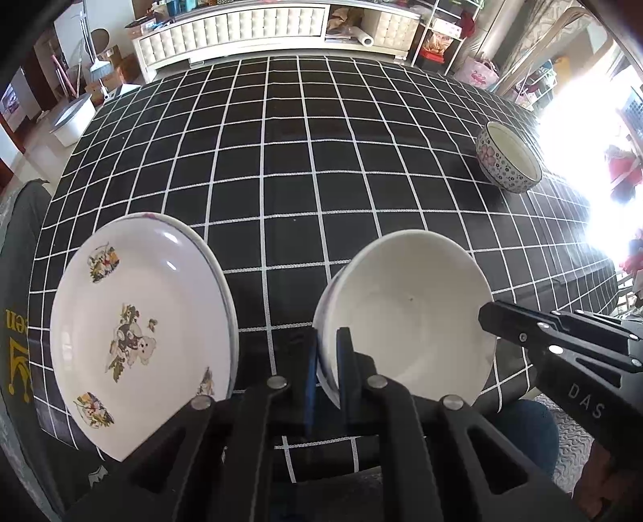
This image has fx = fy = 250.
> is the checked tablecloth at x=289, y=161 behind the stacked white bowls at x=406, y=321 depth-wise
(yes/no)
Yes
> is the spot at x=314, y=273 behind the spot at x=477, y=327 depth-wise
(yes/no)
Yes
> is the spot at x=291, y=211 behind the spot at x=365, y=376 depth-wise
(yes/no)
Yes
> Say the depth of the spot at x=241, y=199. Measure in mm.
210 millimeters from the camera.
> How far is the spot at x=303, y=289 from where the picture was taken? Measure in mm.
The spot at x=303, y=289 sits about 190 millimeters away.
